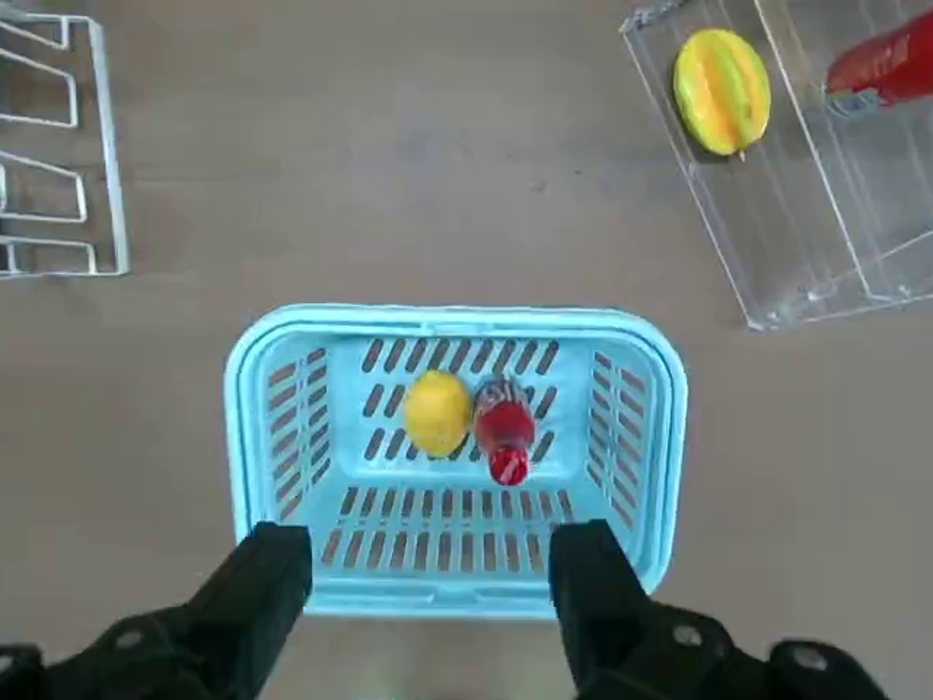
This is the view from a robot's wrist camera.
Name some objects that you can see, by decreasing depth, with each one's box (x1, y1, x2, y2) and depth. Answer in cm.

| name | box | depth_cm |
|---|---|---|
| white wire rack | [0, 1, 130, 280] | 54.0 |
| clear plastic tray | [621, 0, 933, 328] | 53.7 |
| light blue plastic basket | [225, 305, 687, 618] | 52.9 |
| yellow lemon | [402, 370, 472, 458] | 51.9 |
| yellow lemon | [674, 29, 771, 156] | 46.0 |
| small red bottle | [474, 376, 535, 486] | 43.7 |
| red soda can | [825, 10, 933, 118] | 37.2 |

